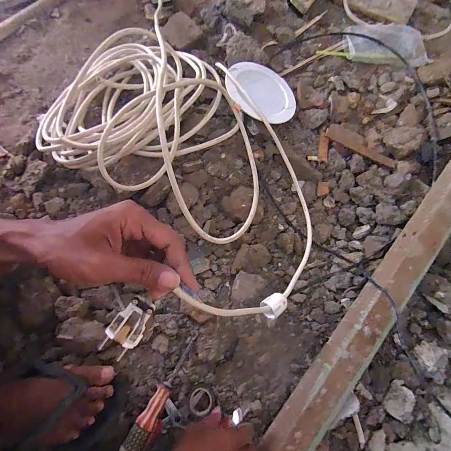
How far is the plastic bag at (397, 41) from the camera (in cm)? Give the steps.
Opposite edges: (346, 42), (425, 47)
True size ~ 21.6 cm
Apparent size = sqrt((425 - 346)**2 + (47 - 42)**2) = 79 px
Focal length ~ 280 px
Distance = focal length * true size / apparent size = 280 * 21.6 / 79 = 76.6 cm
